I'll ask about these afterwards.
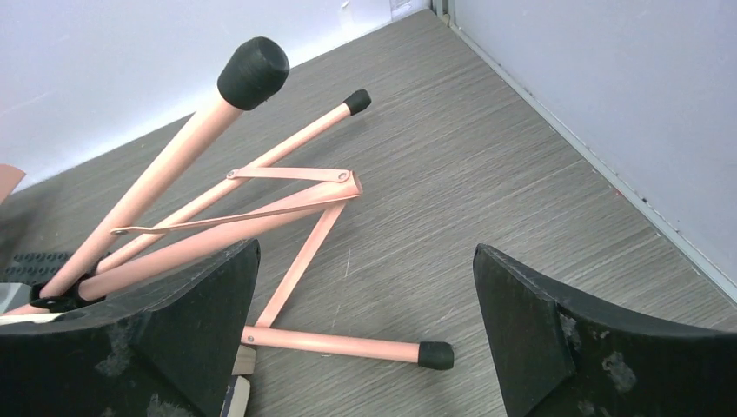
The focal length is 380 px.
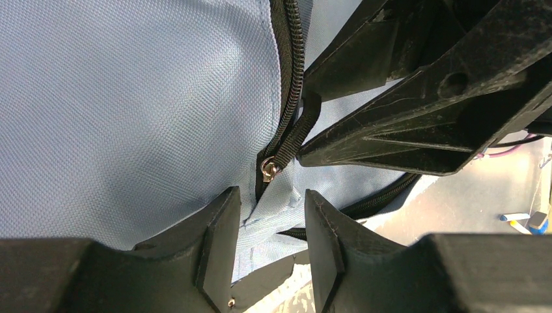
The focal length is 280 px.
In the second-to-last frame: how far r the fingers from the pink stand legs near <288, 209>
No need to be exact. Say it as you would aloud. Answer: One hundred seventeen millimetres.
